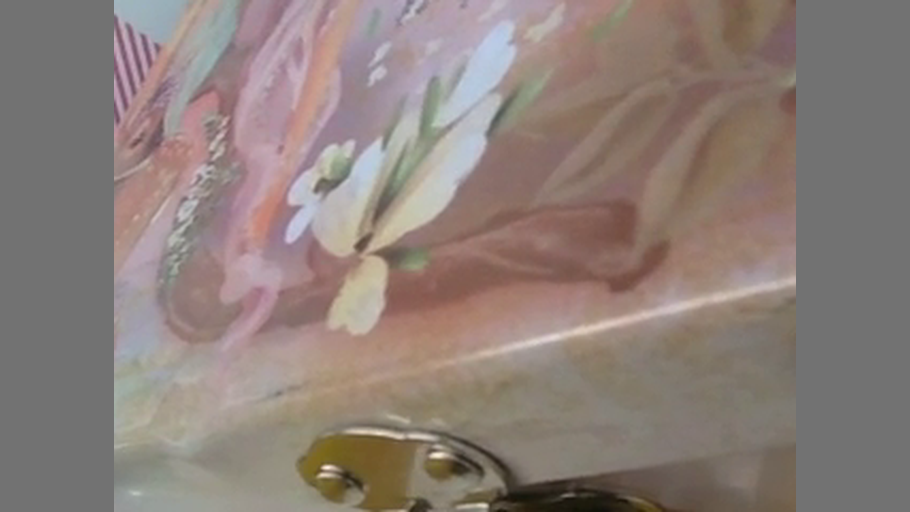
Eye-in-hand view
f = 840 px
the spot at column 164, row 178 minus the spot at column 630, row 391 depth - 9.0 centimeters
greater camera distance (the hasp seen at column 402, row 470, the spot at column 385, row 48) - The spot at column 385, row 48
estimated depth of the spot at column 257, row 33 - 14.5 centimeters
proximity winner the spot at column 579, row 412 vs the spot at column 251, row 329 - The spot at column 579, row 412
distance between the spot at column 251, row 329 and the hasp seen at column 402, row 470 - 2.2 centimeters
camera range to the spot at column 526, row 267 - 5.7 centimeters
